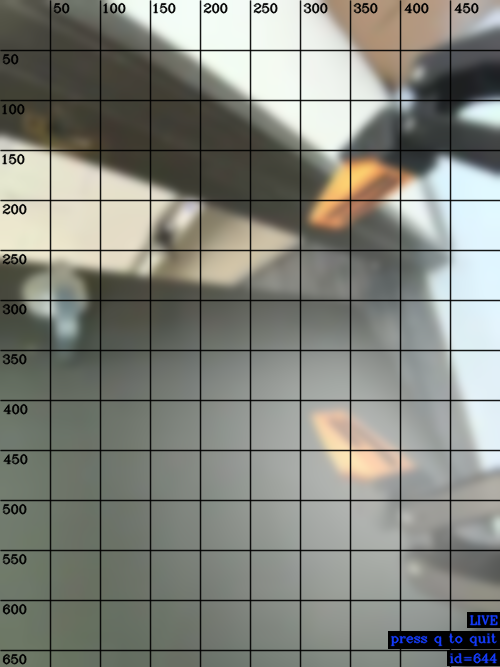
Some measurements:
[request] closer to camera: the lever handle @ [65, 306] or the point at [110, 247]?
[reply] The lever handle @ [65, 306]
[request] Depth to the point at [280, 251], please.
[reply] Roughly 51.9 in
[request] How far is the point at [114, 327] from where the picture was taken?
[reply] Roughly 16.8 in
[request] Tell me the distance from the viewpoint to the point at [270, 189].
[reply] Roughly 13.9 in
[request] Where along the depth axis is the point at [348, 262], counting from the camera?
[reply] Roughly 43.7 in
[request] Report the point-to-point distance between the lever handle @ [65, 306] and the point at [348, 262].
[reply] Roughly 41.2 in
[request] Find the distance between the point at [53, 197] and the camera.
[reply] Roughly 27.4 in
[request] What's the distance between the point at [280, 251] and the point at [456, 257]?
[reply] Roughly 29.8 in
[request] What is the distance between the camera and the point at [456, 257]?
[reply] Roughly 32.0 in
